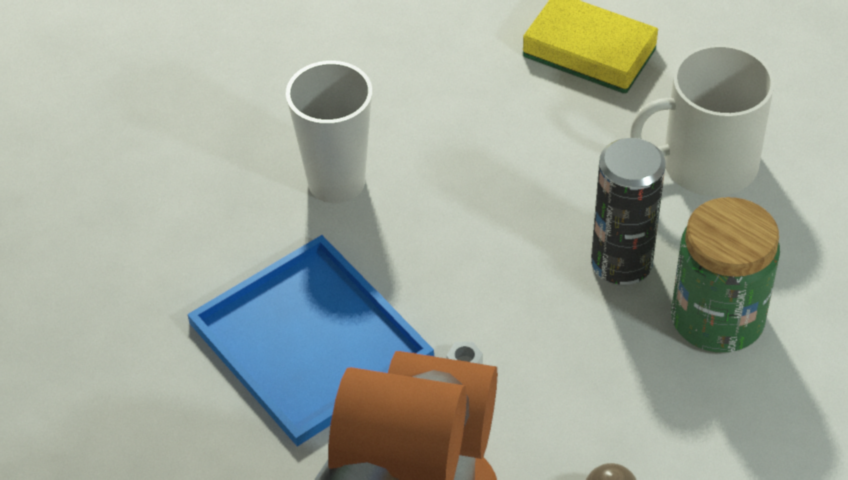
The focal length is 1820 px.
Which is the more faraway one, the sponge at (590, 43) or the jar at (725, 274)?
the sponge
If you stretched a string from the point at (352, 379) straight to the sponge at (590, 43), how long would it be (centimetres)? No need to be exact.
68cm
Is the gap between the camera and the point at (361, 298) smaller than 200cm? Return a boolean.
true
